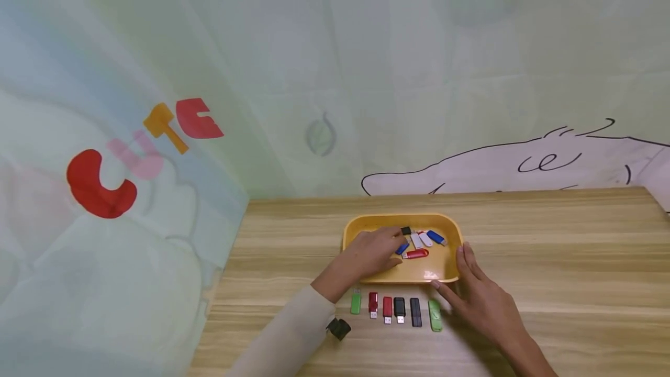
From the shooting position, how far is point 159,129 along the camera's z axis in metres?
0.43

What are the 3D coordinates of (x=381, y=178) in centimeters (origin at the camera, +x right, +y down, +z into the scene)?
(9.0, -2.8, 63.2)

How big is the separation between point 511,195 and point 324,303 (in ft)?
1.78

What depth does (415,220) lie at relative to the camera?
60.0 cm

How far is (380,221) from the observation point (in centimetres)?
59.9

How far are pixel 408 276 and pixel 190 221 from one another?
561 millimetres

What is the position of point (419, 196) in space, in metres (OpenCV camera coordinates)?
(0.195, 0.023, 0.669)

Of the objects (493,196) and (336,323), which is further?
(493,196)

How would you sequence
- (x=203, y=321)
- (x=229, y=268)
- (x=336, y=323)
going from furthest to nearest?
1. (x=229, y=268)
2. (x=203, y=321)
3. (x=336, y=323)

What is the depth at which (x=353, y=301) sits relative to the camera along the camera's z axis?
52.5 centimetres

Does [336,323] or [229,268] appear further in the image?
[229,268]

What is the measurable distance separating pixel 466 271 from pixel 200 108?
58.6 cm

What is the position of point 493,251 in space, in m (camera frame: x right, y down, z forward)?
(0.322, 0.152, 0.556)

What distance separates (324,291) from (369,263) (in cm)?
9.0

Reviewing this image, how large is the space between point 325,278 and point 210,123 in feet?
1.28

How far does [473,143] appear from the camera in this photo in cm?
51.6

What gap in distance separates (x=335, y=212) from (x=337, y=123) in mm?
265

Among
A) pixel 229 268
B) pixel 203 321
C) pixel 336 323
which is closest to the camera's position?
pixel 336 323

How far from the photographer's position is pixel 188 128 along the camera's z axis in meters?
0.49

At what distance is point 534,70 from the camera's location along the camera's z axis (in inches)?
15.44

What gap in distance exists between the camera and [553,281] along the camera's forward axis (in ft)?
1.65

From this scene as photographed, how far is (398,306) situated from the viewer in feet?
1.68

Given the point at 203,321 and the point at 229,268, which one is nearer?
the point at 203,321
